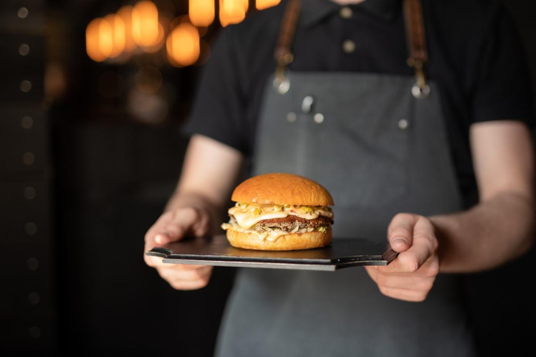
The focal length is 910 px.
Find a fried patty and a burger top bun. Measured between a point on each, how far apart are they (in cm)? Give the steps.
Fried patty: pixel (291, 223), depth ≈ 98.3 cm
Burger top bun: pixel (281, 191), depth ≈ 97.2 cm
Difference across the image ≈ 3.7 cm
Depth difference = 98.3 − 97.2 = 1.1 cm
Straight-line distance = √(difference across the image² + depth difference²) = √(3.7² + 1.1²) = 3.9 cm
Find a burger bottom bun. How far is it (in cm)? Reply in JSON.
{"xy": [280, 241], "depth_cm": 97.1}
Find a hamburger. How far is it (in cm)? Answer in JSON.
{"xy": [279, 214], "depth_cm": 98.4}
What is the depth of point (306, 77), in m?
1.17
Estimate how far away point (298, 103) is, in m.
1.17
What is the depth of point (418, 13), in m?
1.15
